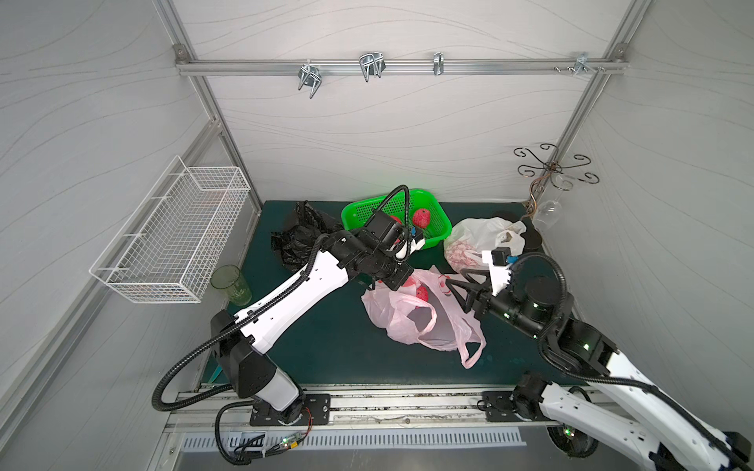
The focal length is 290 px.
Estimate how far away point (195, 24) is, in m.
0.778
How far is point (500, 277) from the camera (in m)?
0.552
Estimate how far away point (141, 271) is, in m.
0.628
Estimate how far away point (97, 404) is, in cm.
55.8
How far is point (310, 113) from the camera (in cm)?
95.8
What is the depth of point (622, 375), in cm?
44.7
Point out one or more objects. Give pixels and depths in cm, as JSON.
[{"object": "black plastic bag", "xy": [306, 229], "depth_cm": 97.6}, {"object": "small metal hook", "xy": [438, 65], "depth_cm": 80.2}, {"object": "green translucent cup", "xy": [226, 277], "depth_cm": 85.8}, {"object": "clear glass on stand", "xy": [549, 210], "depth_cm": 89.2}, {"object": "bronze curled hook stand", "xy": [562, 179], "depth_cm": 83.1}, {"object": "aluminium crossbar rail", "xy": [184, 66], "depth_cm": 79.0}]
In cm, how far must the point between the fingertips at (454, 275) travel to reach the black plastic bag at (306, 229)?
54.7
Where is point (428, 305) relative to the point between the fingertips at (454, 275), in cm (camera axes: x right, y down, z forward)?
-6.3, 6.3, -1.9
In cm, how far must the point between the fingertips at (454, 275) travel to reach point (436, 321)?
11.3
